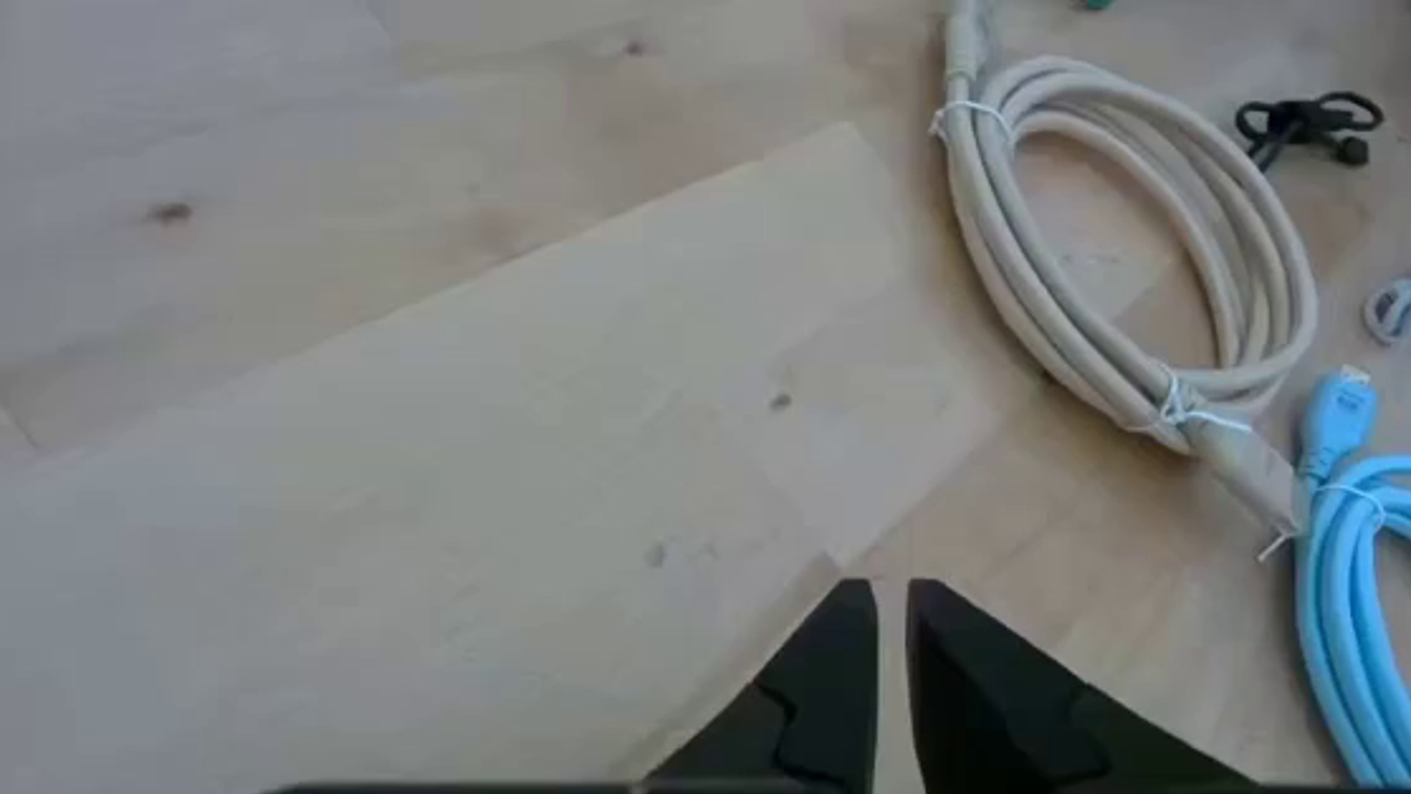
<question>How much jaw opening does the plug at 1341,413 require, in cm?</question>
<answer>1.9 centimetres wide.</answer>
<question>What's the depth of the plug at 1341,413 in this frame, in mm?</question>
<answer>Around 258 millimetres.</answer>
